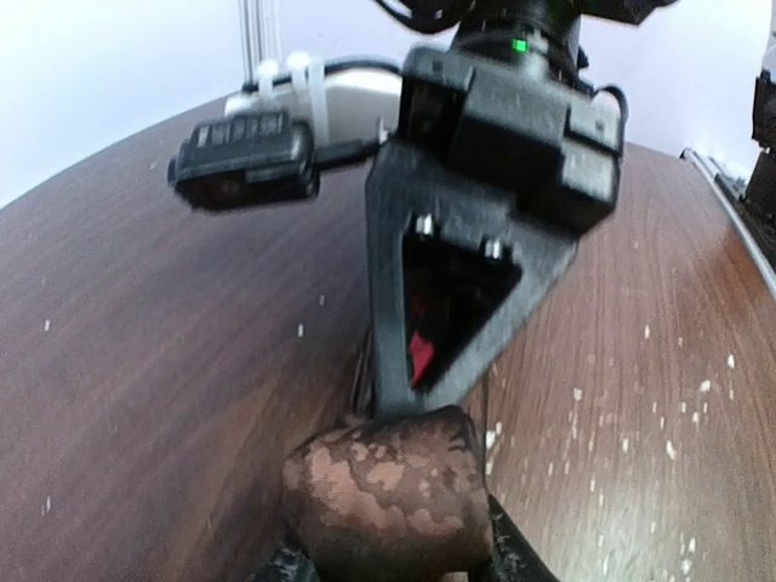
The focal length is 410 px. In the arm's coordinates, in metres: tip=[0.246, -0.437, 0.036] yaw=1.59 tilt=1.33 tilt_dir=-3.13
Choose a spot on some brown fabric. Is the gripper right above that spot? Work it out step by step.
Brown fabric: pixel (386, 497)
Where the gripper would land: (402, 514)
Error right in the image ≈ -0.004 m
Error up in the image ≈ -0.009 m (as if seen from straight overhead; perspective puts the point's pixel above the landing spot)
Image right, in the arm's axes = (cos(yaw), sin(yaw)) = (cos(1.59), sin(1.59)) = (-0.019, 1.000)
Image up, in the arm's axes = (-sin(yaw), cos(yaw)) = (-1.000, -0.019)
Move = error right × image right + error up × image up = -0.004 × (-0.019, 1.000) + (-0.009) × (-1.000, -0.019) = (0.009, -0.004) m
Goal = tip + move = (0.246, -0.437) + (0.009, -0.004) = (0.255, -0.441) m
Distance to move = √(0.009² + (-0.004)²) = 0.010 m
Lined up (within 0.02 m)? 0.010 < 0.02, so yes
